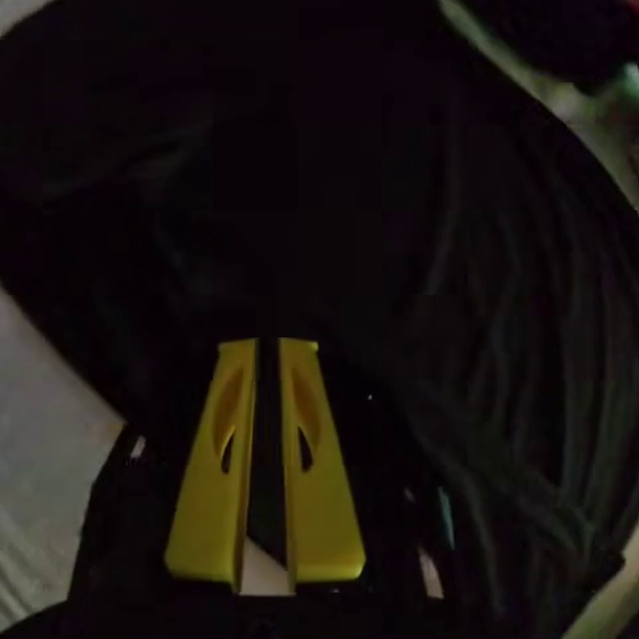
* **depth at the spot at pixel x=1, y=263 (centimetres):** 22.5
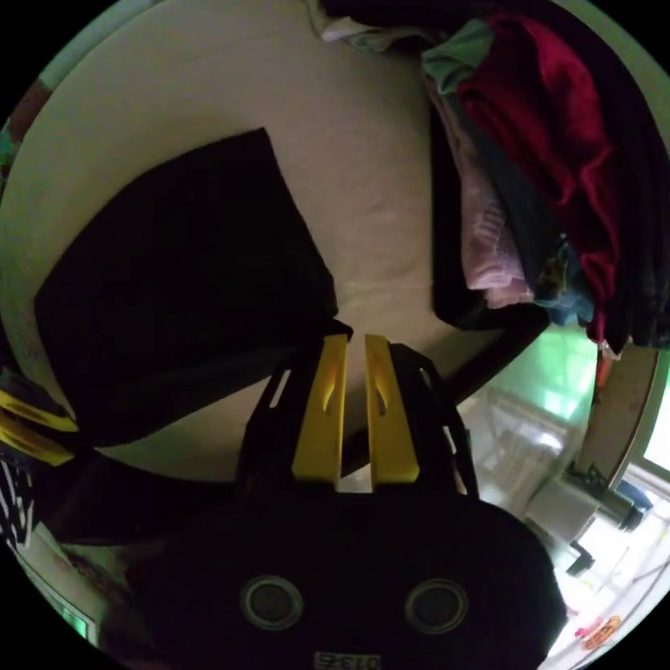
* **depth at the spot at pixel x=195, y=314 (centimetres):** 21.2
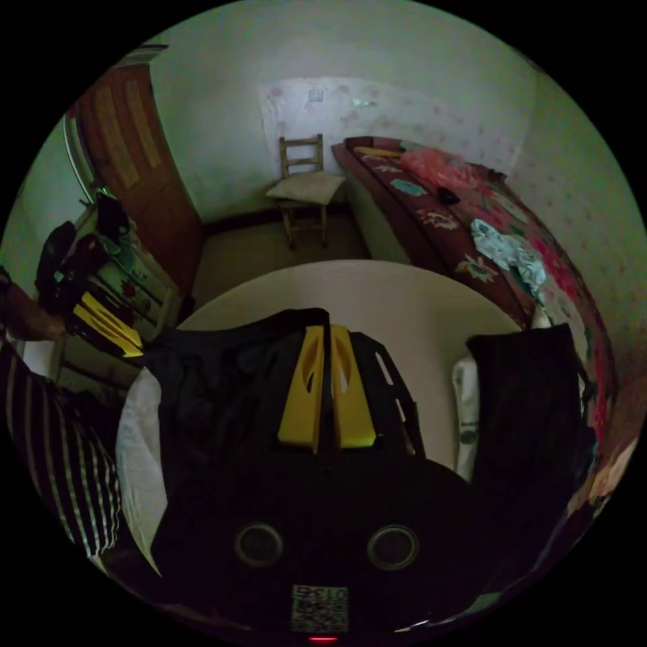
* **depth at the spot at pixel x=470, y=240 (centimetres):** 62.7
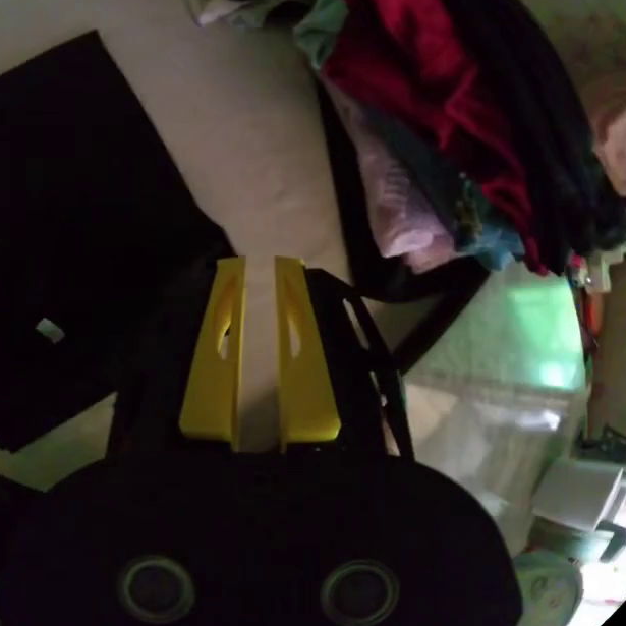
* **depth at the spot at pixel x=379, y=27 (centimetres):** 14.8
